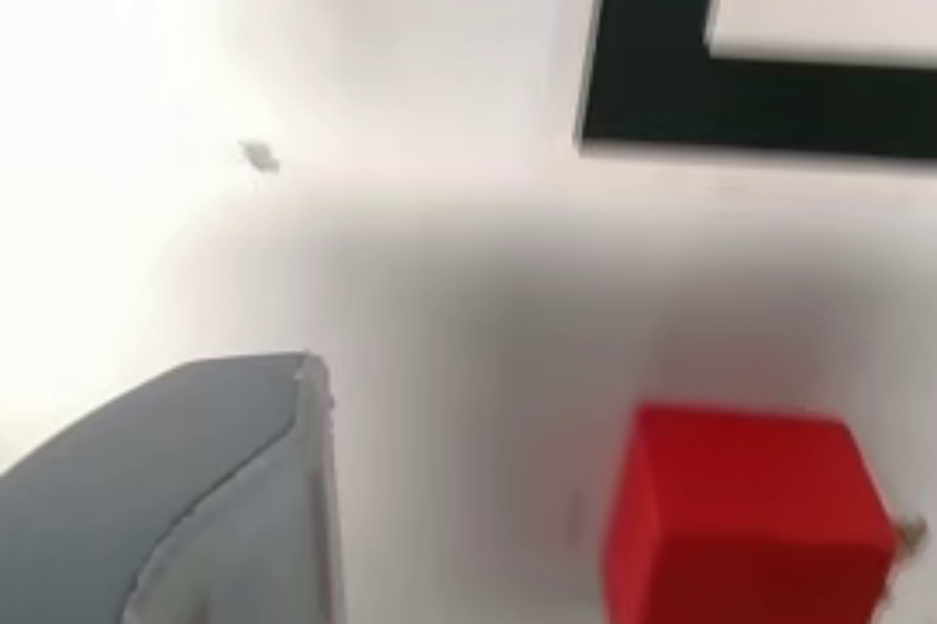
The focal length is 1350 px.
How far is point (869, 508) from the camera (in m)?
0.23
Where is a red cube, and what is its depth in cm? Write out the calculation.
Pixel: (752, 532)
Edge pixels: (609, 548), (887, 573)
Span in pixels = √((887 - 609)² + (573 - 548)²) = 279 px
Physical span ≈ 4.8 cm
Depth = focal length · physical span / span in pixels = 1350 · 4.8 / 279 = 23.2 cm
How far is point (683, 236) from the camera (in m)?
0.23
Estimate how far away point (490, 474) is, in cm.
26.1
